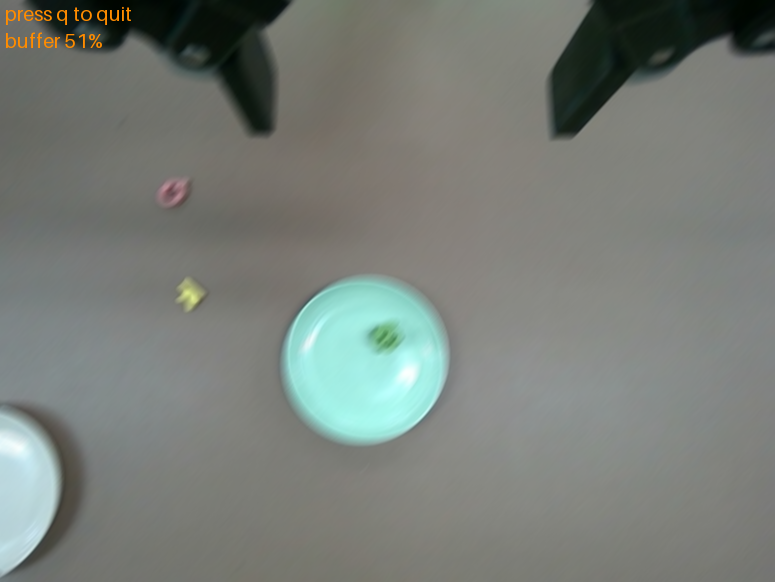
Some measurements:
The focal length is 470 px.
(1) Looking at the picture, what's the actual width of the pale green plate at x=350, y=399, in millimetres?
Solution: 200 millimeters
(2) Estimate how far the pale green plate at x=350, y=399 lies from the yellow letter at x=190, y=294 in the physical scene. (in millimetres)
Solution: 247 millimeters
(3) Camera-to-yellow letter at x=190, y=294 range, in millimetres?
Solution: 607 millimeters
